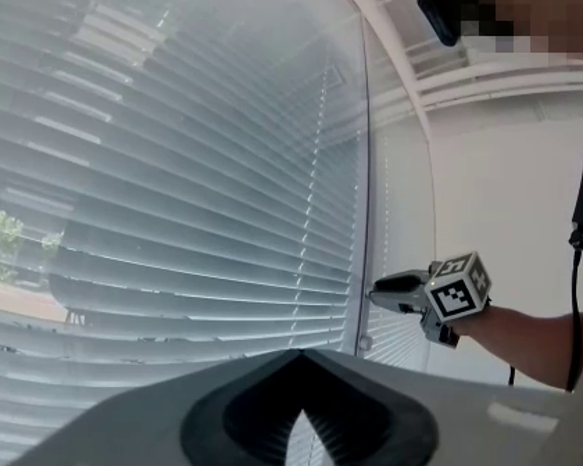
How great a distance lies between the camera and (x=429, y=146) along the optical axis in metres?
1.496

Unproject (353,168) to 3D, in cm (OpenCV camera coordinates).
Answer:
(13.7, -14.6, 44.9)

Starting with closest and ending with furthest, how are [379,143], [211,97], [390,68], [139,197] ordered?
1. [139,197]
2. [211,97]
3. [379,143]
4. [390,68]

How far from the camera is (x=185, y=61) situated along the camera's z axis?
0.631ft

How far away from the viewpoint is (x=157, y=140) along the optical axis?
177 mm

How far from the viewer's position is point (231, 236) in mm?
232

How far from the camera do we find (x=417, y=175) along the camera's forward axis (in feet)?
3.071

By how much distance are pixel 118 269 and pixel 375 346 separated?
1.805 ft

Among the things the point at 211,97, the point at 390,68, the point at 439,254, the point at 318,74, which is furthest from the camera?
the point at 439,254

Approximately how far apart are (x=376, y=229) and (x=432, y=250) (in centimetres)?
89.0

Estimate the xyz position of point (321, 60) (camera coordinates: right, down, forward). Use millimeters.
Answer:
(64, -398, 404)

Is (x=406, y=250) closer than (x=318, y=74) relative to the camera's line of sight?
No

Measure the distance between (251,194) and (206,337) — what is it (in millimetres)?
172

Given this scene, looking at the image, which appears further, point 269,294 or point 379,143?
point 379,143

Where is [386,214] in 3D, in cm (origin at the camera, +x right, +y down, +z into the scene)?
(27.3, -5.6, 56.9)

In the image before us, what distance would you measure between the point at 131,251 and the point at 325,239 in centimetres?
28.2

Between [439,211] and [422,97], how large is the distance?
39.46 inches

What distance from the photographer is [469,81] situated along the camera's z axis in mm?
1169

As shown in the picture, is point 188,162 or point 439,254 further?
point 439,254

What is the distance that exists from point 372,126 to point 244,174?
0.489 m

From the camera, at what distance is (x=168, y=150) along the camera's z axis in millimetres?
186

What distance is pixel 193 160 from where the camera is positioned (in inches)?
8.04

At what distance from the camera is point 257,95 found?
270mm
